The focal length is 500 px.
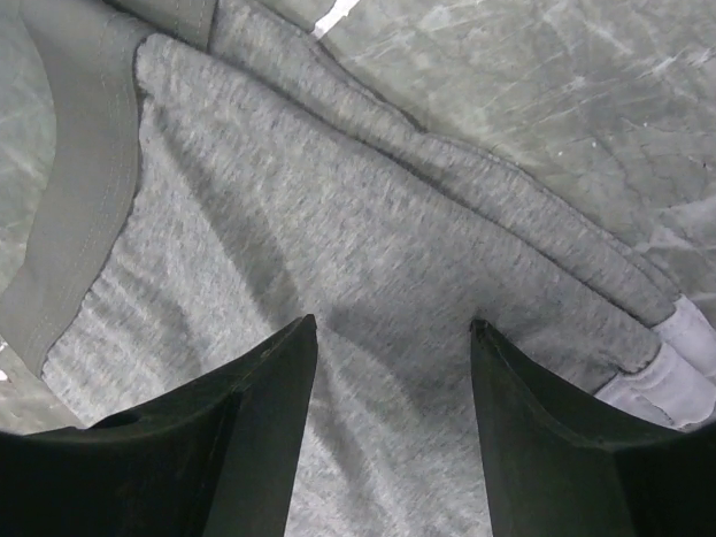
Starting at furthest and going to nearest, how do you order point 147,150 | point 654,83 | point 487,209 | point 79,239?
point 79,239
point 147,150
point 487,209
point 654,83

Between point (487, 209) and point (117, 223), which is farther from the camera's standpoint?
point (117, 223)

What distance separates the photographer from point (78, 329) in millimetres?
188

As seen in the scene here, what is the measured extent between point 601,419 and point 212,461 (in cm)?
5.8

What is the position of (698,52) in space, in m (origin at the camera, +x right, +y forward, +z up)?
(0.074, 0.101, 0.047)

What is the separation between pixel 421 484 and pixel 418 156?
0.111 m

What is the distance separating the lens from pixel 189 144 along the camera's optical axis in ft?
0.481

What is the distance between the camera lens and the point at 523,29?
0.365 ft

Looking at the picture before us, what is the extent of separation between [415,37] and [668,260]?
8.6 centimetres

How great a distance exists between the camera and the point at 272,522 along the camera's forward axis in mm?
106

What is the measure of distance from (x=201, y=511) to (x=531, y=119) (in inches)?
4.20

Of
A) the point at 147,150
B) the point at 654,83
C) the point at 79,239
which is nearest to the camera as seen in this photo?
the point at 654,83

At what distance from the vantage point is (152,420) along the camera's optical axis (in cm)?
7.7

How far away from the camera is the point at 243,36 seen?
13.4 centimetres

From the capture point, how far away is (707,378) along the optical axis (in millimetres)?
129

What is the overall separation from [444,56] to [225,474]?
0.102 meters

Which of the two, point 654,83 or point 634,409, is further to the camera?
point 634,409

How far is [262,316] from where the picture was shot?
0.161m

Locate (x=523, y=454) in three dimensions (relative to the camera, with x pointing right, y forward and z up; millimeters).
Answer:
(26, 76, -29)

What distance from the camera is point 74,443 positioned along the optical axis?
4.6 cm

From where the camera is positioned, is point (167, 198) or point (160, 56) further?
point (167, 198)

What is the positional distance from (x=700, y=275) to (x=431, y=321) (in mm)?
73

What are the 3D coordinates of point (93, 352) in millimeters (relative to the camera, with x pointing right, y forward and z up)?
(-94, 188, -30)
